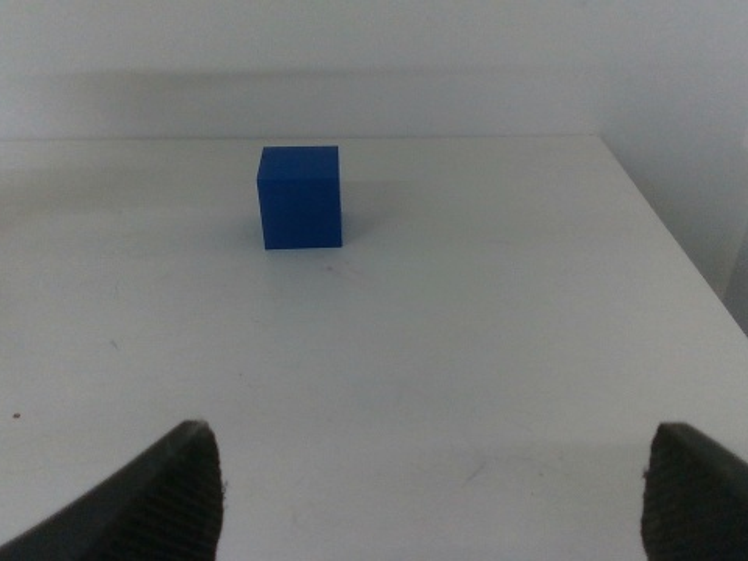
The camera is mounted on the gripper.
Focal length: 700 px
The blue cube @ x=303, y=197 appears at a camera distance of 44.9 cm.
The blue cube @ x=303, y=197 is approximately 5.1 cm in width.
